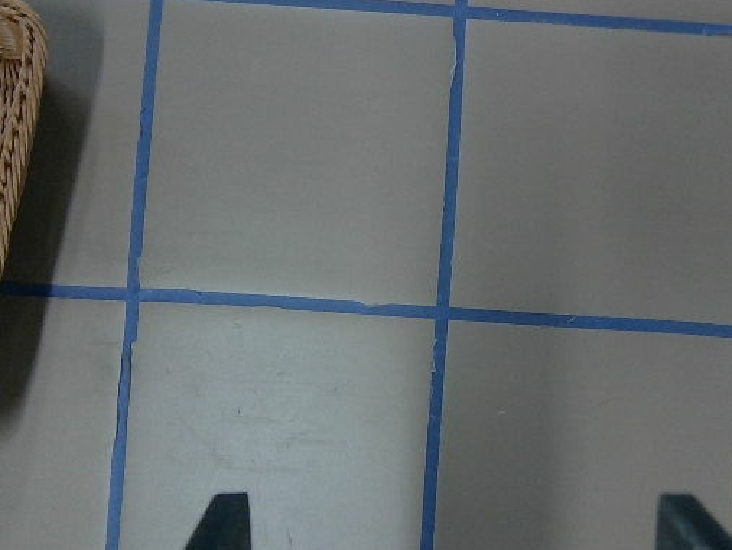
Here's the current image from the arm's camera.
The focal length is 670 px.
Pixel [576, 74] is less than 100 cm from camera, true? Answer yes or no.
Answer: Yes.
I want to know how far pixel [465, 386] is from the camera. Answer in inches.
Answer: It's roughly 20.3 in from the lens.
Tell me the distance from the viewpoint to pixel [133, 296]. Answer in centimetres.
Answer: 52.8 cm from the camera.
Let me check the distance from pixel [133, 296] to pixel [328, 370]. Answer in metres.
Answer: The distance is about 0.161 m.
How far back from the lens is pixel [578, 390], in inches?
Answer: Approximately 20.2 in.
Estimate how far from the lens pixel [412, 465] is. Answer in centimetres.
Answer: Around 51.6 cm.
